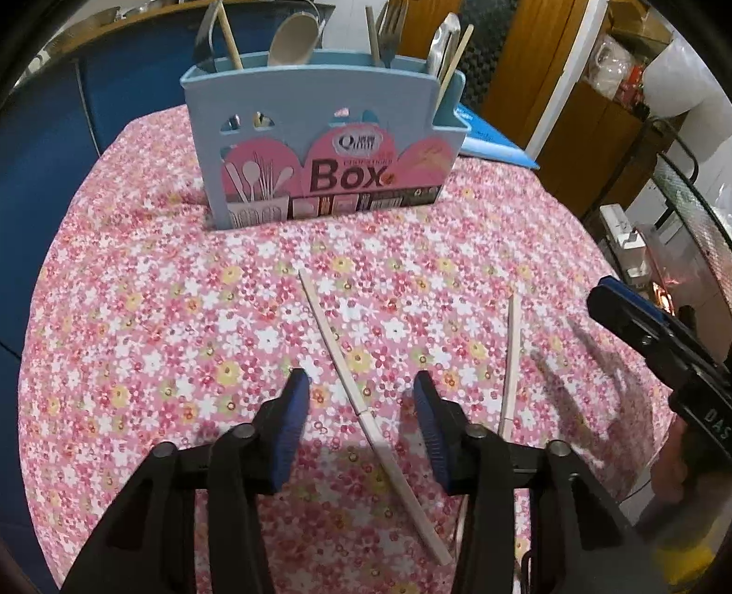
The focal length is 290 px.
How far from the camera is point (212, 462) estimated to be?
6.0cm

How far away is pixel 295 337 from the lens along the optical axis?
0.466ft

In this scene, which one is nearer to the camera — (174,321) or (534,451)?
(534,451)

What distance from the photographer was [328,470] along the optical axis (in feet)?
0.358

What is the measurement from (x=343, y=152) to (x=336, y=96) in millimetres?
38

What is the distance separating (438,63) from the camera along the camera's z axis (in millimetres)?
164

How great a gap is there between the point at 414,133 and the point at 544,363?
170 mm

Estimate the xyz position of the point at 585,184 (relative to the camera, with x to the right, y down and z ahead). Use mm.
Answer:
(868, -453, 821)

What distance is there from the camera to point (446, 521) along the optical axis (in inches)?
3.95

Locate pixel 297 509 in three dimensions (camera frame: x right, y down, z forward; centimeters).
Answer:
(-3.0, 9.2, 9.6)

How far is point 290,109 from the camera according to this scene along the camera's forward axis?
124mm

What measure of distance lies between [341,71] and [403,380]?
0.161 m

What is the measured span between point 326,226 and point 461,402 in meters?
0.138

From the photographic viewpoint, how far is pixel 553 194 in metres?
1.037

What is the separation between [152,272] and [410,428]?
0.182 m

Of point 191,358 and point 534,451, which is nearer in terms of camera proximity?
point 534,451

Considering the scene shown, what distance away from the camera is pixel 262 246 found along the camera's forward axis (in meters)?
0.171

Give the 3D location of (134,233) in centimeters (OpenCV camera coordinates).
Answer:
(-18.7, -5.3, 17.1)

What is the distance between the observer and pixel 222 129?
124mm

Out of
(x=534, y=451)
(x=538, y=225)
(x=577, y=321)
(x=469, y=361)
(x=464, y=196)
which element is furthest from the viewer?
(x=464, y=196)

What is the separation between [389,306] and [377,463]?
85 millimetres

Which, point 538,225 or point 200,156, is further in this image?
point 538,225

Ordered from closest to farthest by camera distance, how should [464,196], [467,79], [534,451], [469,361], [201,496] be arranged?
[534,451] < [201,496] < [469,361] < [464,196] < [467,79]
